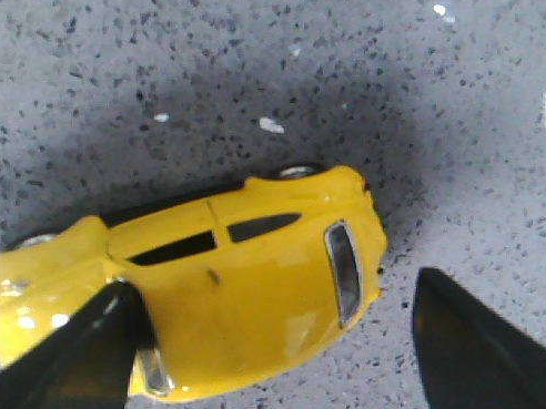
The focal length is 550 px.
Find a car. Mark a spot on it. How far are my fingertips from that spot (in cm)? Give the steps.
Where the fingertips would meet: at (282, 317), depth ≈ 11.7 cm
Car: at (255, 272), depth ≈ 11.6 cm
Ahead = object depth - fingertip depth = 11.6 - 11.7 = -0.1 cm
Right of the fingertips ≈ -0.6 cm
Down from the fingertips ≈ -1.0 cm
Straight-line distance = √(ahead² + right² + down²) = √((-0.1)² + (-0.6)² + (-1.0)²) = 1.2 cm
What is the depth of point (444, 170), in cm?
17.2
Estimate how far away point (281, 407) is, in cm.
17.2
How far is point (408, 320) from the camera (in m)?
0.178
